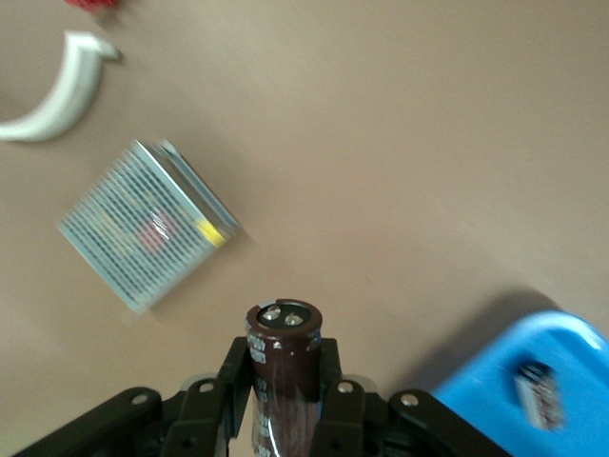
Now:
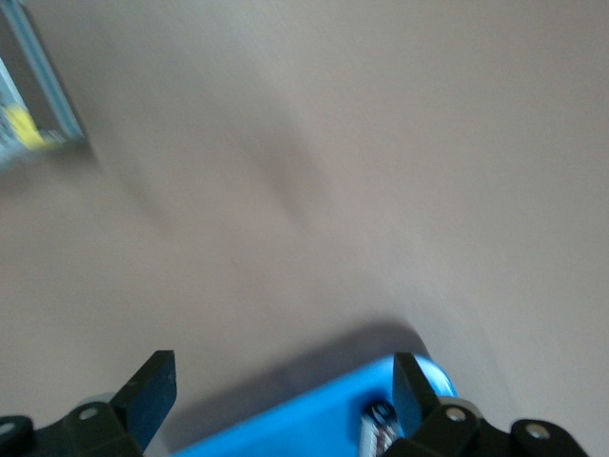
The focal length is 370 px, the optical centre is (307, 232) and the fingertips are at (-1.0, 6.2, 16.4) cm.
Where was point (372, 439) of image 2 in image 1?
[532, 394]
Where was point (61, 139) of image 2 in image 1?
[228, 230]
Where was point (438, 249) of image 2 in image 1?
[536, 218]
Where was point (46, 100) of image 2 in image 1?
[210, 208]
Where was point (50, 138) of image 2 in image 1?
[224, 232]
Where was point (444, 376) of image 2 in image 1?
[582, 322]
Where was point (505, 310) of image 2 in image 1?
out of view
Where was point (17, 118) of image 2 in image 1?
[202, 225]
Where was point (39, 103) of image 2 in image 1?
[208, 211]
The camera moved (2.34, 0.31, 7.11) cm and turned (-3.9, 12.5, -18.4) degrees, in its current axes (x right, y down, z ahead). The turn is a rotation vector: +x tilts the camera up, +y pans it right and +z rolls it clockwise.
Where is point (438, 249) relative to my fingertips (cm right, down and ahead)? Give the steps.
In image 1: (536, 218)
Lens distortion: small
With the camera's turn undone = (536, 218) rotated by (3.9, -12.5, 18.4) degrees = (435, 249)
Parallax in x = 435 - 438 = -3 px, too small to triangulate
Depth ≈ 26.5 cm
Right of the camera = (x - centre x) · depth / focal length = (438 - 307) · 26.5 / 370 = 9.4 cm
Down from the camera = (y - centre y) · depth / focal length = (249 - 232) · 26.5 / 370 = 1.2 cm
Offset = (right, down, depth) - fingertips = (9.4, 1.2, 26.5) - (-1.0, 6.2, 16.4) = (10.4, -5.0, 10.1) cm
Between the fingers? no
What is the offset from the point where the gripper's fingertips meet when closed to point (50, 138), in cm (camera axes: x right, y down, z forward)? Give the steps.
In image 1: (224, 232)
Lens distortion: small
With the camera's turn undone = (224, 232) rotated by (3.9, -12.5, 18.4) degrees = (143, 164)
Parallax in x = 143 - 50 = 93 px
Pixels from centre = 143 - 307 = -164 px
Depth = (focal length · move right - pixels from centre · move ahead) / parallax = (370 · 2.34 - (-164) · 7.11) / 93 = (865.8 - (-1166.04)) / 93 = 2031.84 / 93 = 21.8 cm
Right of the camera ≈ -15.3 cm
Down from the camera ≈ -5.6 cm
Offset = (right, down, depth) - fingertips = (-15.3, -5.6, 21.8) - (-1.0, 6.2, 16.4) = (-14.3, -11.8, 5.4) cm
Between the fingers? no
